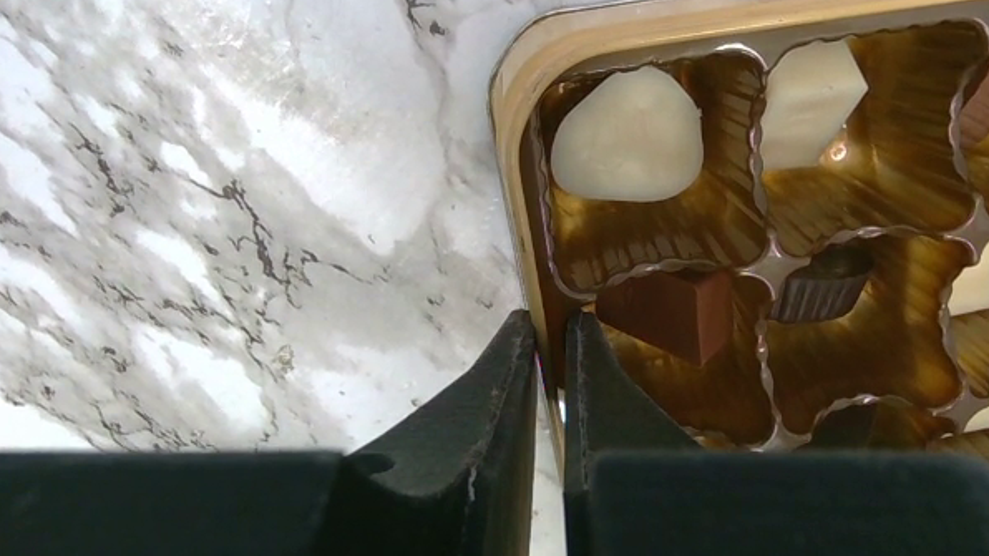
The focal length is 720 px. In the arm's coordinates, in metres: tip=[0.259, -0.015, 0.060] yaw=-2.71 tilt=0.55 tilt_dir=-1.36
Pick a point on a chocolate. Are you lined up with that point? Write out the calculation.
Chocolate: pixel (672, 306)
Going straight down, the gripper lands at: (536, 246)
Gap right in the picture ≈ 0.028 m
Gap up in the picture ≈ -0.003 m
Picture right, in the arm's axes = (cos(yaw), sin(yaw)) = (cos(-2.71), sin(-2.71)) = (-0.908, -0.418)
Picture up, in the arm's axes = (-sin(yaw), cos(yaw)) = (0.418, -0.908)
Move = gap right × picture right + gap up × picture up = 0.028 × (-0.908, -0.418) + (-0.003) × (0.418, -0.908) = (-0.027, -0.009) m
Target = tip + move = (0.259, -0.015) + (-0.027, -0.009) = (0.232, -0.024) m
Length of the move = √((-0.027)² + (-0.009)²) = 0.028 m
Lined up (within 0.02 m)? 0.028 ≥ 0.02, so no
